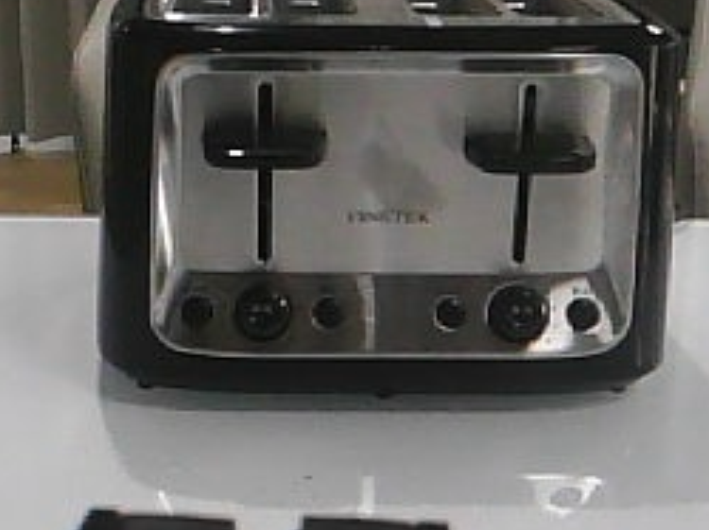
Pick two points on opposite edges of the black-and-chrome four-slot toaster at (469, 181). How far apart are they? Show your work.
True size ~ 25.0 cm
Edges: (105, 174), (669, 186)
Apparent size = sqrt((669 - 105)**2 + (186 - 174)**2) = 564 px
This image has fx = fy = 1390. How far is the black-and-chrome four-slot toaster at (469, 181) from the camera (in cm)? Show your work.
Distance from the camera = focal length * true size / apparent size = 1390 * 25.0 / 564 = 61.6 cm
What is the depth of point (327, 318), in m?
0.63
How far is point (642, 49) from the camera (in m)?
0.60
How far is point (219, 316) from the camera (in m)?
0.63
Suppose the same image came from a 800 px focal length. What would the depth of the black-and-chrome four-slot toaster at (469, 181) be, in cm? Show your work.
Distance from the camera = focal length * true size / apparent size = 800 * 25.0 / 564 = 35.5 cm
